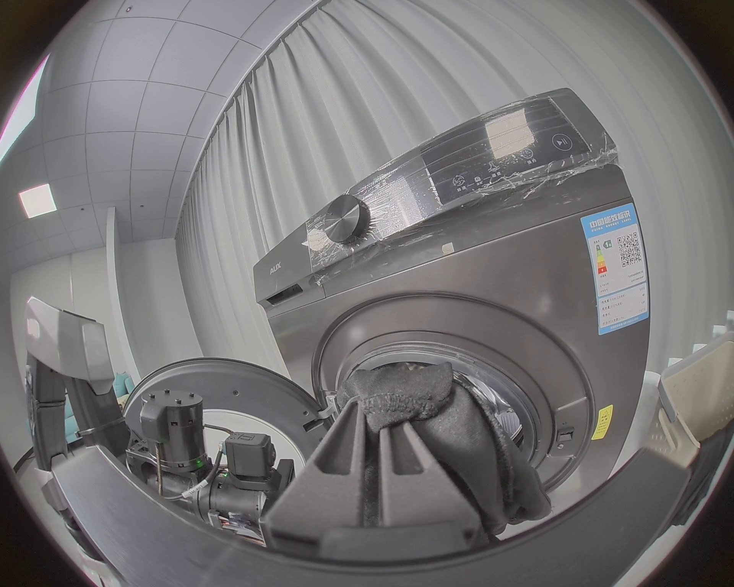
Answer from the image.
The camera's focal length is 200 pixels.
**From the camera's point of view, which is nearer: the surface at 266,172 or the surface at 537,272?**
the surface at 537,272

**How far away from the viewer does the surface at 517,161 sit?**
roughly 12.6 cm

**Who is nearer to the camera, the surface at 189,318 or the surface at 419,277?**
the surface at 419,277

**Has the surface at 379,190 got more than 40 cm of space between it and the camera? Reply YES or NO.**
NO

